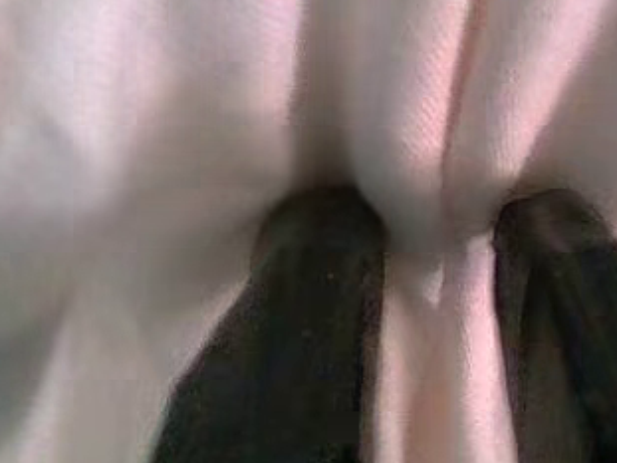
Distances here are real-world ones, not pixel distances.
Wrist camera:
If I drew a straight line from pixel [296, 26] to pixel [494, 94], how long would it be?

2.1 cm

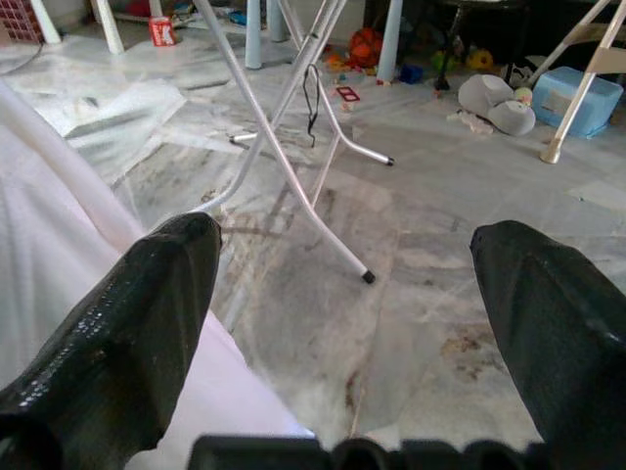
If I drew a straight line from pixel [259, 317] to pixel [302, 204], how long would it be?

30.1 cm

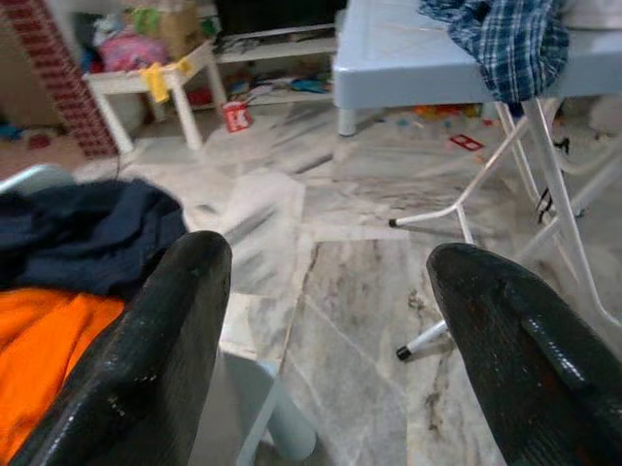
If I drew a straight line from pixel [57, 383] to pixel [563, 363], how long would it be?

34.0 cm

